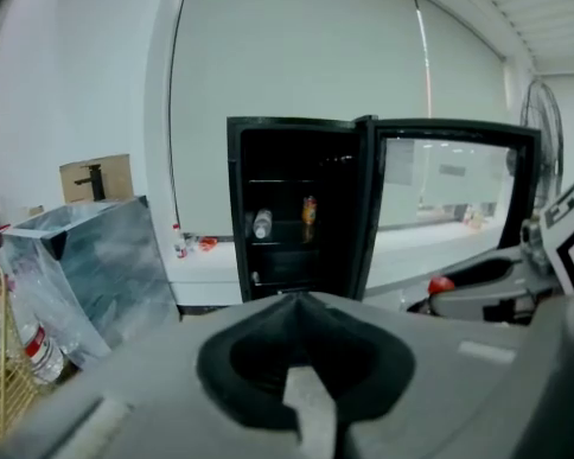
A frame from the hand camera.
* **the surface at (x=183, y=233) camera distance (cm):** 108.2
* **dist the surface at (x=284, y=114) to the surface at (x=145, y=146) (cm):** 73.7
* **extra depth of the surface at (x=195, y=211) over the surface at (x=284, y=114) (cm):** 17.7
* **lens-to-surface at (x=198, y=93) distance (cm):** 75.9
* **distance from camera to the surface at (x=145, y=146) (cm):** 66.9
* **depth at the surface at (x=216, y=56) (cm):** 68.0
